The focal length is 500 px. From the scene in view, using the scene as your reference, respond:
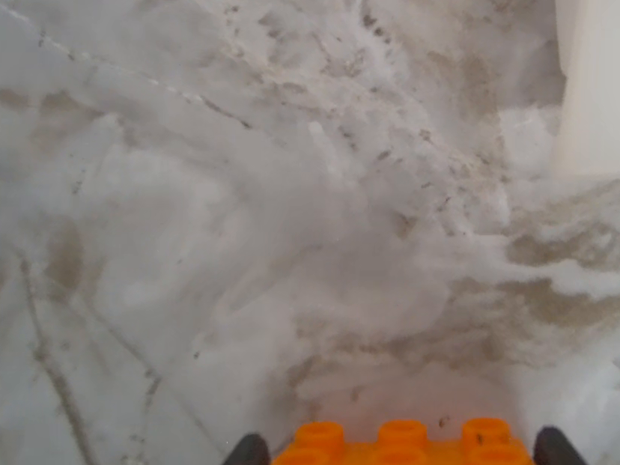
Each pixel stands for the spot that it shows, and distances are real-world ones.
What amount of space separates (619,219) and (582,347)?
27mm

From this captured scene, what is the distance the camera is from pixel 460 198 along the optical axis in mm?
107

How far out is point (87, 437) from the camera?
12.1cm

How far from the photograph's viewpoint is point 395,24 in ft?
0.369

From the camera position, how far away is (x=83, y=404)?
4.81 inches

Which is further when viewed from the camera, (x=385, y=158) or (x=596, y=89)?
(x=385, y=158)

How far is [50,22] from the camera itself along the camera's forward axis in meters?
0.131

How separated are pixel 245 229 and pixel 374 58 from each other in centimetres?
4.7

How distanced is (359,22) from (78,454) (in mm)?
107

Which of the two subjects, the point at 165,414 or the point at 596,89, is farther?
the point at 165,414

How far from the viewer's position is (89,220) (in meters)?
0.125

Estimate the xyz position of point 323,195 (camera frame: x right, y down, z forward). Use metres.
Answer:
(0.004, -0.008, 0.114)

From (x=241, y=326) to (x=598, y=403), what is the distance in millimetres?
77

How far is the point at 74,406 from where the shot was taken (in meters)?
0.123

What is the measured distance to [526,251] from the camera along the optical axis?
4.06 inches

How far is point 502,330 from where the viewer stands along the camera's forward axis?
103 mm

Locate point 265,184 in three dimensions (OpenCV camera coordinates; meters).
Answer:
(-0.009, -0.010, 0.117)

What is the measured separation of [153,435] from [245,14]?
0.089 m

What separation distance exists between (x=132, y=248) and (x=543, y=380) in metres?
0.093

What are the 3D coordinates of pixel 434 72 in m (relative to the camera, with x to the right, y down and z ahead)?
(0.029, -0.034, 0.110)
